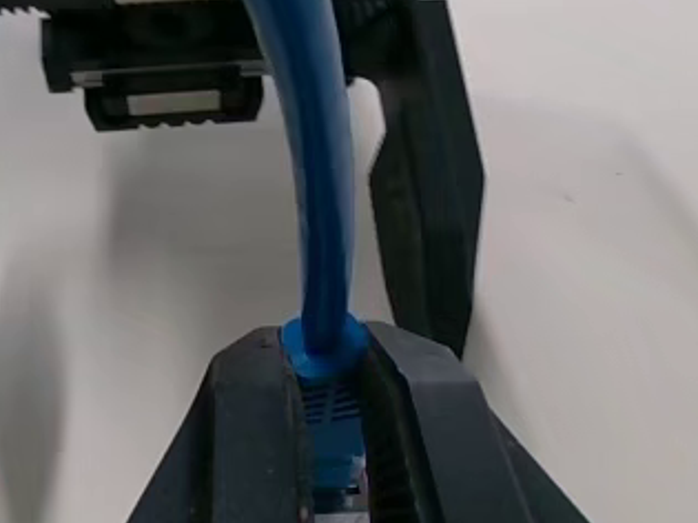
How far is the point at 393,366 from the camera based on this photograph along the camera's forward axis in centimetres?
8.3

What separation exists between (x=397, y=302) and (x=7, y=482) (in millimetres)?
79

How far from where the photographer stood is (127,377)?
17.2 centimetres

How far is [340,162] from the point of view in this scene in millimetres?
72

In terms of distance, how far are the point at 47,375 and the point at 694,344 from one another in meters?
0.131

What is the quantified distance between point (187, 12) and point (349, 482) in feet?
0.301

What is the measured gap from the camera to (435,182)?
14.3cm

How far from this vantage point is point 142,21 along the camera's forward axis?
153 mm

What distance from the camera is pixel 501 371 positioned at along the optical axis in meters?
0.176

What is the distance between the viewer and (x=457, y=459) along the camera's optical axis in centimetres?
7.1

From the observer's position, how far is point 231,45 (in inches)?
6.18

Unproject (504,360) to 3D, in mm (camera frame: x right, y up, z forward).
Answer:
(30, -20, 179)

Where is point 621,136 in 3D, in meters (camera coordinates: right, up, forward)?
(0.068, 0.032, 0.231)

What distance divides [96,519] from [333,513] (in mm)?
67

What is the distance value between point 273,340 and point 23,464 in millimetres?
93

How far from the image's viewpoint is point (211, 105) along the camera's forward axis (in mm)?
172

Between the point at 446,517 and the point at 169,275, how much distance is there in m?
0.136

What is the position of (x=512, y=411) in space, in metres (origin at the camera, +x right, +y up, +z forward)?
(0.030, -0.028, 0.170)
